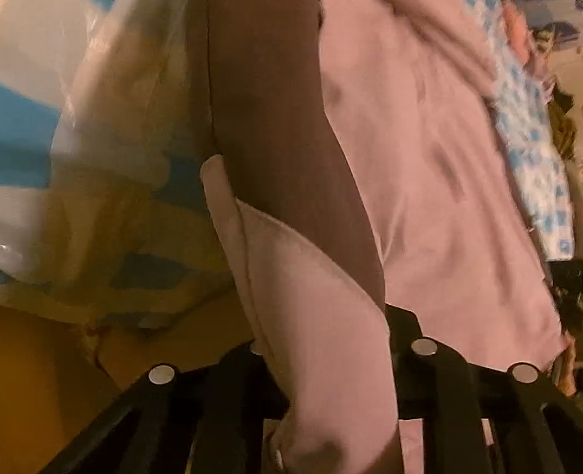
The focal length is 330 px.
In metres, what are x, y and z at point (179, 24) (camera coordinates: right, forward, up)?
(-0.060, 0.135, 0.102)

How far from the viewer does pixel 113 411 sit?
66 millimetres

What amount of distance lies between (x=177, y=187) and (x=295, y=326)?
4.84 inches

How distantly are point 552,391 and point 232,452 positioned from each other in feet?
0.247

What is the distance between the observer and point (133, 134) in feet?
0.450

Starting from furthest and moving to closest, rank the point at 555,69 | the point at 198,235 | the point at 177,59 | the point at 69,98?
1. the point at 555,69
2. the point at 198,235
3. the point at 177,59
4. the point at 69,98

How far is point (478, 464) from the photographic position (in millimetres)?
44

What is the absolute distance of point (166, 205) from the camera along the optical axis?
173 millimetres

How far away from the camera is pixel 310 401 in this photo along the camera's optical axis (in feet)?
0.224

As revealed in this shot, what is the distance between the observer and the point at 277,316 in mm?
76

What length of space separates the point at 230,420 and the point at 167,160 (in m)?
0.128

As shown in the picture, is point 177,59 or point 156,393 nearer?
point 156,393

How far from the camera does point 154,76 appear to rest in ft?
0.439

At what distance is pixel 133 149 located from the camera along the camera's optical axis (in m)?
0.140

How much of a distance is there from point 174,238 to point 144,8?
12.9cm

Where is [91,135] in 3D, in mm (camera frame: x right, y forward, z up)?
(-90, 123, 41)

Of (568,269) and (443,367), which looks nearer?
(443,367)
